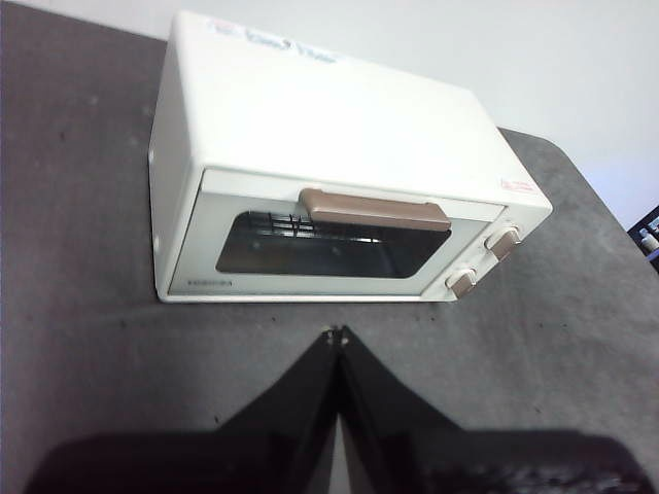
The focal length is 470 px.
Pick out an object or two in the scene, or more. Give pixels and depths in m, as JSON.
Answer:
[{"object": "oven", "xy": [330, 175], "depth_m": 0.359}]

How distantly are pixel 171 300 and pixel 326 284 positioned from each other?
0.154 m

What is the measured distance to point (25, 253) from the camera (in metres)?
0.432

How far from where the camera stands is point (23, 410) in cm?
35.4

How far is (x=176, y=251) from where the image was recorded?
1.264 feet

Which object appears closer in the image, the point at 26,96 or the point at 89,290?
the point at 89,290

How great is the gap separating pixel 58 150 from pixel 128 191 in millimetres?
88

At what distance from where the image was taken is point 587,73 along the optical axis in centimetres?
101.7

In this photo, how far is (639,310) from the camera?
82.7cm

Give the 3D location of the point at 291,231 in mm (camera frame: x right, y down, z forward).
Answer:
(-39, -14, 401)

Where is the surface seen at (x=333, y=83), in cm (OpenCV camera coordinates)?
(-0.4, -16.0, 45.6)

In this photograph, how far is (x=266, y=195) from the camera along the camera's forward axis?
1.150 ft

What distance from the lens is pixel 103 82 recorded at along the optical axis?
2.047 ft

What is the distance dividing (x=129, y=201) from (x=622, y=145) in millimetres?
1245

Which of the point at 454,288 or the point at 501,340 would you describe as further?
the point at 501,340

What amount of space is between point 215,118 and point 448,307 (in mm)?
407

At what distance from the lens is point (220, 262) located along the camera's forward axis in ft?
1.354

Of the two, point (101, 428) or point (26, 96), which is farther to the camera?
point (26, 96)
